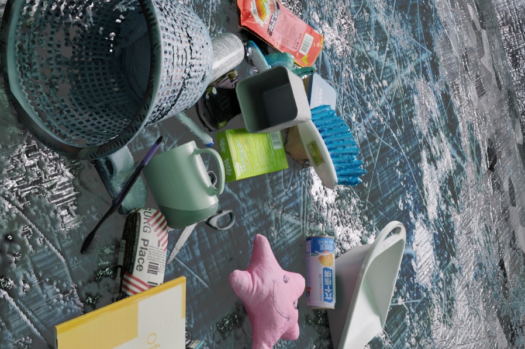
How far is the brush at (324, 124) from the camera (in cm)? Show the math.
Edge pixels: (250, 41), (332, 188)
Real size across the view ~ 30.4 cm
Size in pixels = sqrt((332 - 250)**2 + (188 - 41)**2) = 168 px
Focal length ~ 540 px
Distance = focal length * real size / size in pixels = 540 * 30.4 / 168 = 97.7 cm
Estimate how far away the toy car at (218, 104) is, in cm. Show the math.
Edge pixels: (196, 110), (238, 79)
Real size across the view ~ 8.7 cm
Size in pixels = sqrt((238 - 196)**2 + (110 - 79)**2) = 52 px
Distance = focal length * real size / size in pixels = 540 * 8.7 / 52 = 90.3 cm
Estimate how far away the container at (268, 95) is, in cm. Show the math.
Edge pixels: (240, 109), (305, 91)
Real size across the view ~ 11.2 cm
Size in pixels = sqrt((305 - 240)**2 + (109 - 91)**2) = 67 px
Distance = focal length * real size / size in pixels = 540 * 11.2 / 67 = 90.3 cm
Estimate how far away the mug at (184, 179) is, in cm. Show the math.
Edge pixels: (150, 191), (223, 161)
Real size across the view ~ 11.0 cm
Size in pixels = sqrt((223 - 150)**2 + (191 - 161)**2) = 79 px
Distance = focal length * real size / size in pixels = 540 * 11.0 / 79 = 75.2 cm
